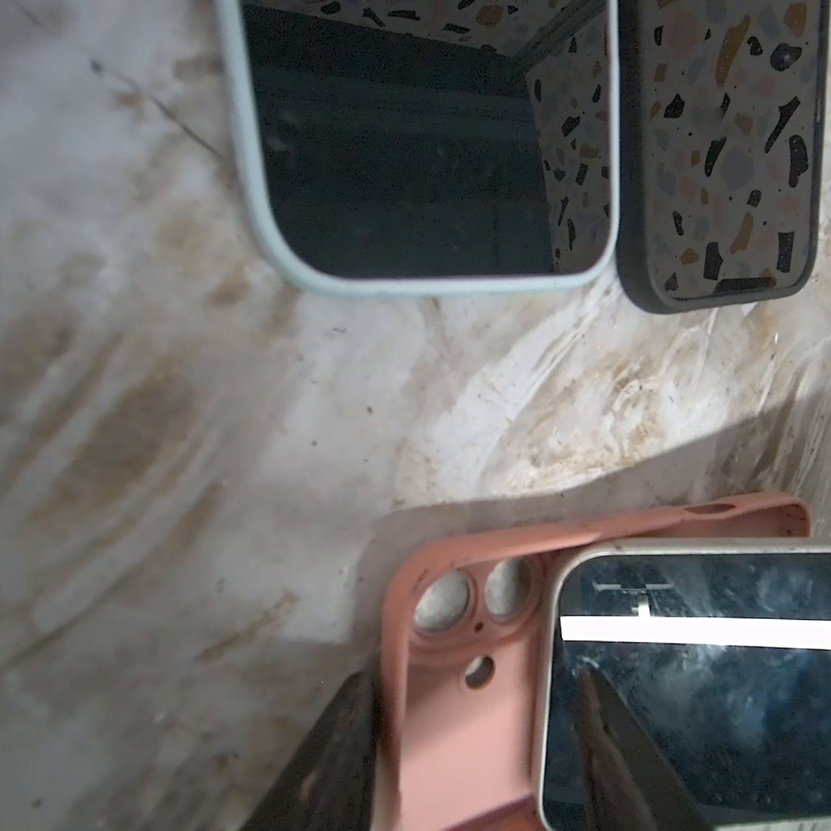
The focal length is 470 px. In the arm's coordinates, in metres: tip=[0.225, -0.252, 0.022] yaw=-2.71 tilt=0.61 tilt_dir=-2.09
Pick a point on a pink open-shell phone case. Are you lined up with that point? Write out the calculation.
Pink open-shell phone case: at (456, 731)
Where the gripper would land if lowered vertically: (456, 682)
Offset right in the picture ≈ -0.001 m
Offset up in the picture ≈ -0.011 m
Picture right, in the arm's axes = (cos(yaw), sin(yaw)) = (cos(-2.71), sin(-2.71)) = (-0.908, -0.418)
Picture up, in the arm's axes = (-sin(yaw), cos(yaw)) = (0.418, -0.908)
Move = offset right × picture right + offset up × picture up = -0.001 × (-0.908, -0.418) + (-0.011) × (0.418, -0.908) = (-0.004, 0.010) m
Target = tip + move = (0.225, -0.252) + (-0.004, 0.010) = (0.221, -0.242) m
Length of the move = √((-0.004)² + 0.010²) = 0.011 m
Lined up (within 0.02 m)? 0.011 < 0.02, so yes
